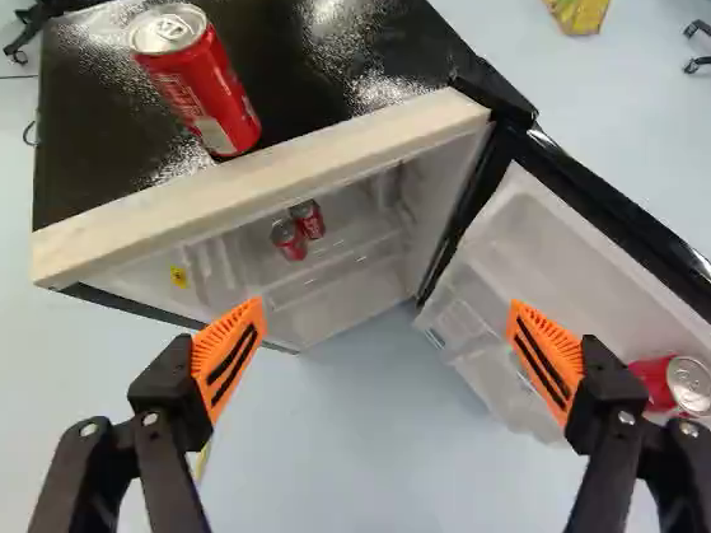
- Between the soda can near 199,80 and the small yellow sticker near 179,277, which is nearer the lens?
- the soda can
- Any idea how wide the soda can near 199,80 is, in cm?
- 5.7 cm
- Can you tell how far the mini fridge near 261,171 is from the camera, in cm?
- 27.7 cm
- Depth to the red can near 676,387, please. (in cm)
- 27.2 cm
